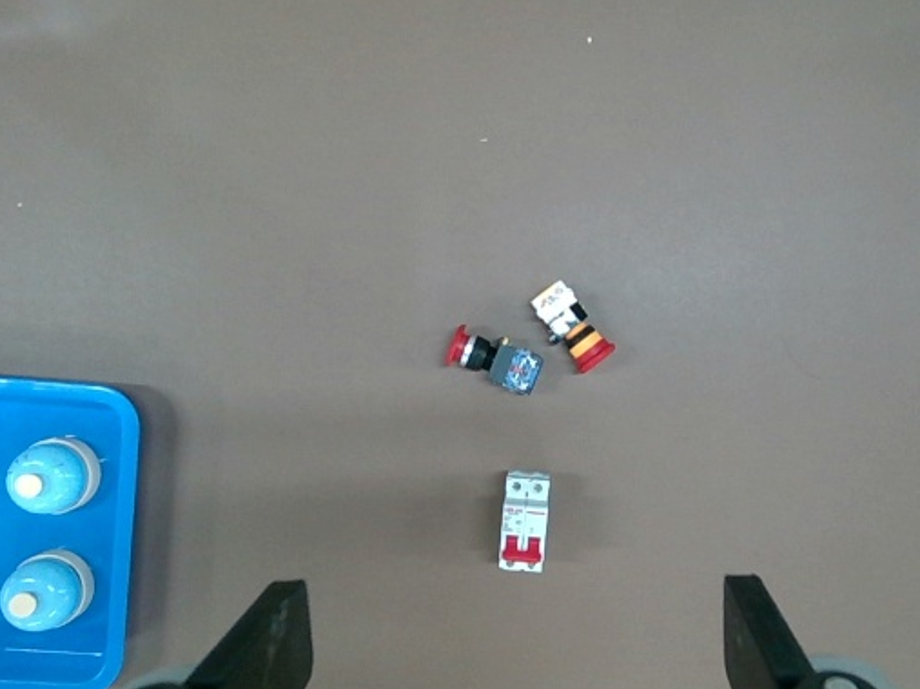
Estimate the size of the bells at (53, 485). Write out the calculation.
Real size ≈ 6.3 cm
Edge pixels: (53, 437), (53, 514)
Size in pixels = 514 - 437 = 77 px
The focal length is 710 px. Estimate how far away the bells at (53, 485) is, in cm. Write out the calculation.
Distance = focal length × real size / size in pixels = 710 × 6.3 / 77 = 58.1 cm
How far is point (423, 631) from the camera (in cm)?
61.7
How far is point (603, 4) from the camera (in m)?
0.62
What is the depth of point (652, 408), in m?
0.62
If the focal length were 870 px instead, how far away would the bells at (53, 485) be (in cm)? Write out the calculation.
Distance = focal length × real size / size in pixels = 870 × 6.3 / 77 = 71.2 cm
